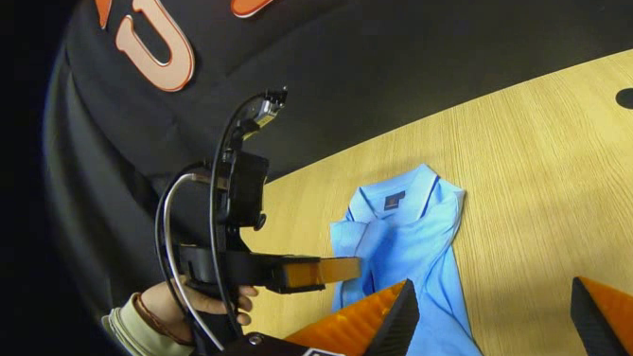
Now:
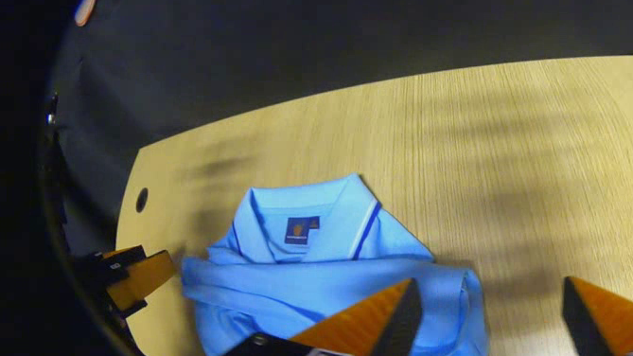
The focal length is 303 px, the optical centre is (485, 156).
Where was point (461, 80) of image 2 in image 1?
[476, 104]
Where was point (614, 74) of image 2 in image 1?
[574, 77]
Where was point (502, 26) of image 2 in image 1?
[488, 66]
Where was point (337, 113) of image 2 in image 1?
[405, 137]
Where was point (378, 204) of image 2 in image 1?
[435, 176]
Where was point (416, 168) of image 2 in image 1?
[455, 155]
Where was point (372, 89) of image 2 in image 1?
[424, 120]
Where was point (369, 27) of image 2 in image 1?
[413, 83]
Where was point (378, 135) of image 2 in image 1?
[432, 144]
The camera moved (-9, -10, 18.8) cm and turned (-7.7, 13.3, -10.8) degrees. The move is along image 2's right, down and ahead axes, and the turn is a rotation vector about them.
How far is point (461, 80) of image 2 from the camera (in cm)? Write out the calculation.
Same point in image 1: (476, 104)
Lens distortion: too large to triangulate
Depth by eye ≈ 35.8 cm
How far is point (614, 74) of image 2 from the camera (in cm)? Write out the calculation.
Same point in image 1: (574, 77)
Lens distortion: too large to triangulate
Depth by eye ≈ 35.7 cm
